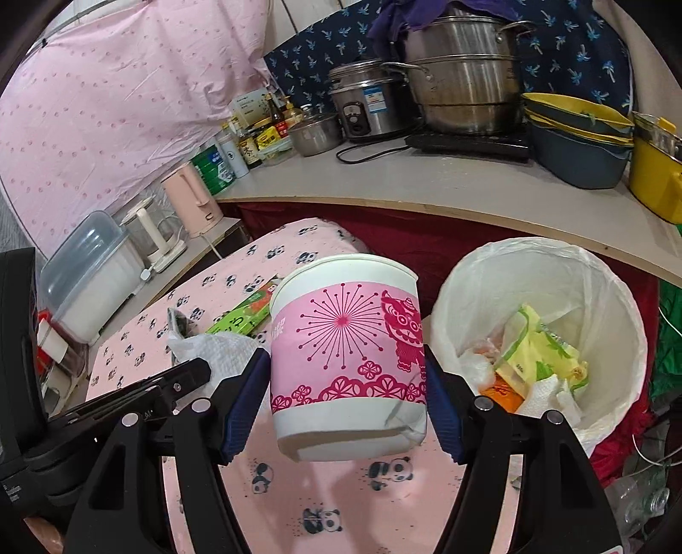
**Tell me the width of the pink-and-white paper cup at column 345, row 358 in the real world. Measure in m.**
Approximately 0.06 metres.

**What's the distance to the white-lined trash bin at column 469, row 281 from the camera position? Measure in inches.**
That's 11 inches.

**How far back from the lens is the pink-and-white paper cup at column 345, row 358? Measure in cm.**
Maybe 9 centimetres.

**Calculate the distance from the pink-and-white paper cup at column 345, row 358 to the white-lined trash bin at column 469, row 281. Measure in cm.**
About 24 centimetres, straight-line.

